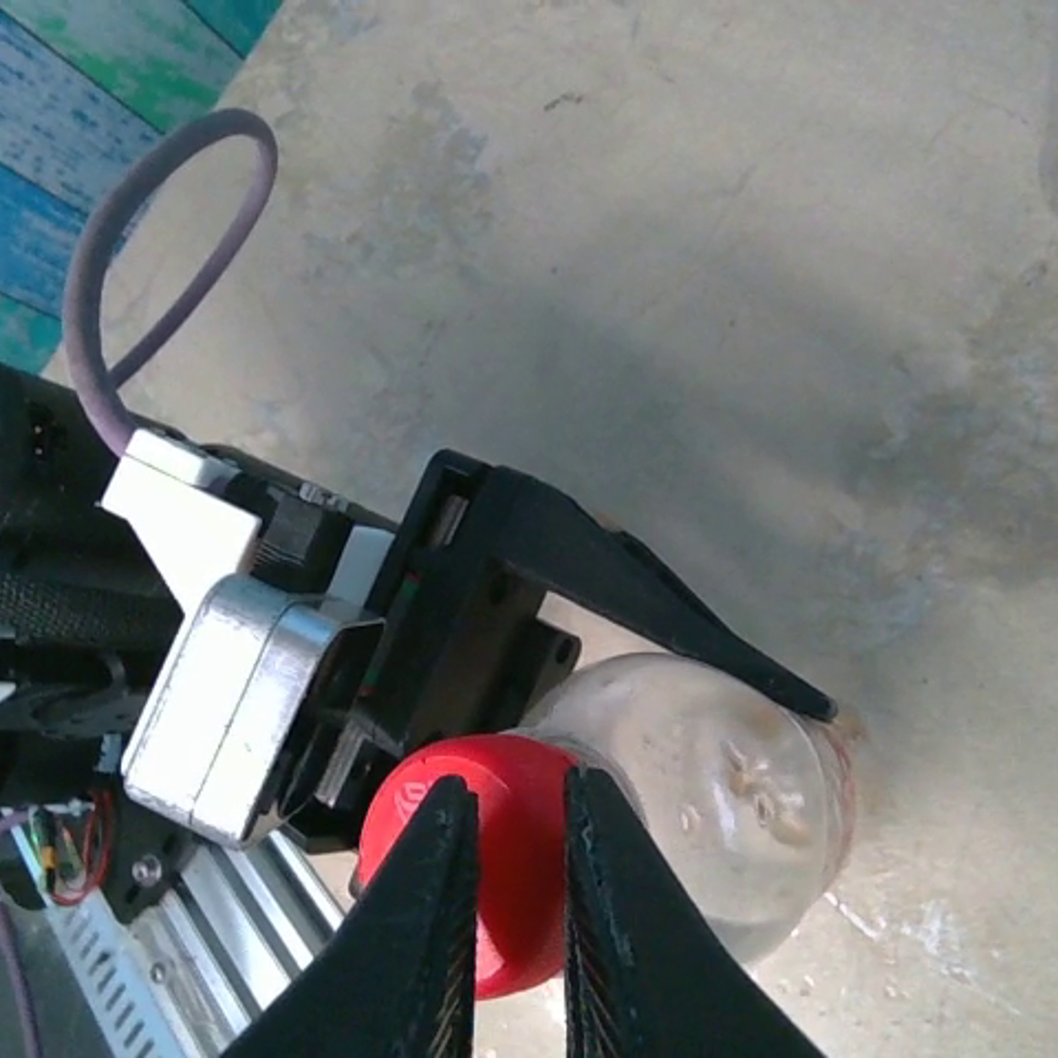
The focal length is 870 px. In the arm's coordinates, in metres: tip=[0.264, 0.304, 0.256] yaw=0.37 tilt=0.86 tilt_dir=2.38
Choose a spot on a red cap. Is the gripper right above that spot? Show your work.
Red cap: pixel (516, 772)
Spot straight below the gripper: (554, 814)
Offset right in the picture ~ -0.005 m
Offset up in the picture ~ 0.005 m
Picture right, in the arm's axes = (cos(yaw), sin(yaw)) = (cos(0.37), sin(0.37)) = (0.932, 0.362)
Picture up, in the arm's axes = (-sin(yaw), cos(yaw)) = (-0.362, 0.932)
Move = offset right * picture right + offset up * picture up = -0.005 * (0.932, 0.362) + 0.005 * (-0.362, 0.932) = (-0.006, 0.003) m
New position = tip + move = (0.264, 0.304) + (-0.006, 0.003) = (0.258, 0.307) m
Length of the move = sqrt((-0.006)**2 + 0.003**2) = 0.007 m
Lined up (within 0.02 m)? 0.007 < 0.02, so yes
